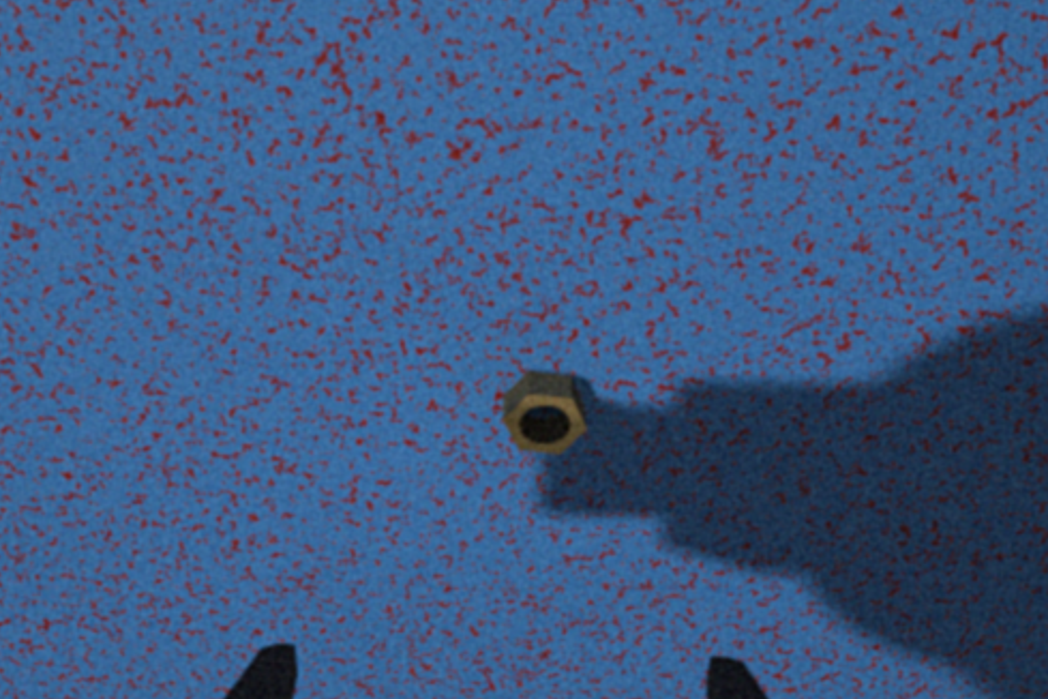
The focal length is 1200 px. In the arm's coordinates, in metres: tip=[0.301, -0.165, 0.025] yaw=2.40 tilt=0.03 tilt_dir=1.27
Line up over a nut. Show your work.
Nut: pixel (543, 429)
Where the gripper would land: (504, 343)
Gap right in the picture ≈ 0.006 m
Gap up in the picture ≈ -0.012 m
Picture right, in the arm's axes = (cos(yaw), sin(yaw)) = (cos(2.40), sin(2.40)) = (-0.737, 0.675)
Picture up, in the arm's axes = (-sin(yaw), cos(yaw)) = (-0.675, -0.737)
Move = gap right · picture right + gap up · picture up = 0.006 · (-0.737, 0.675) + (-0.012) · (-0.675, -0.737) = (0.004, 0.013) m
Goal = tip + move = (0.301, -0.165) + (0.004, 0.013) = (0.305, -0.152) m
Distance to move = √(0.004² + 0.013²) = 0.014 m
Lined up to begin with (within 0.02 m)? 0.014 < 0.02, so yes
